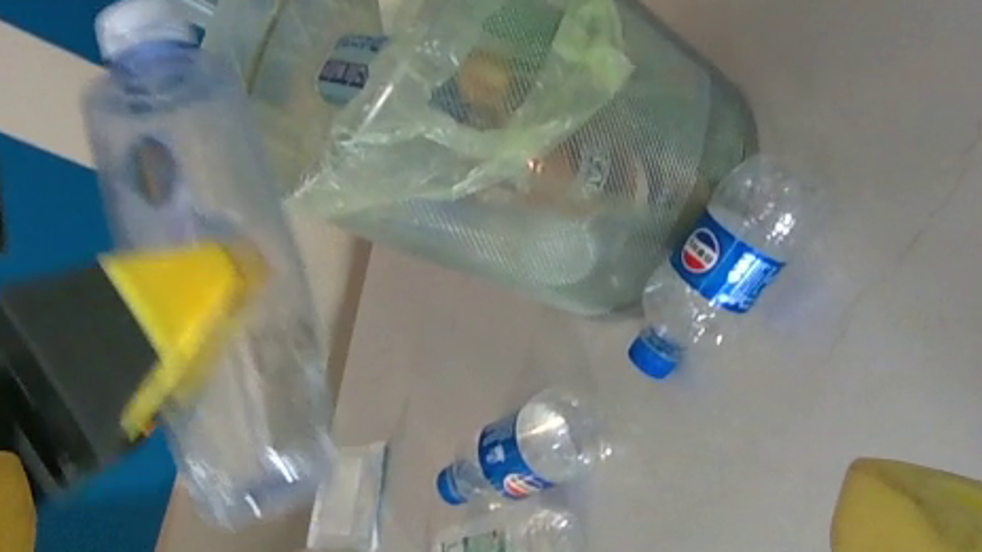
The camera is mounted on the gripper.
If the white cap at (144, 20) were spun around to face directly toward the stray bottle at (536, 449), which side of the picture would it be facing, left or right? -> Right.
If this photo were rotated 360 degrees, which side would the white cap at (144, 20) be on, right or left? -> Left.
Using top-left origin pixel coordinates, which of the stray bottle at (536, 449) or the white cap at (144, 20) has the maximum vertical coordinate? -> The stray bottle.
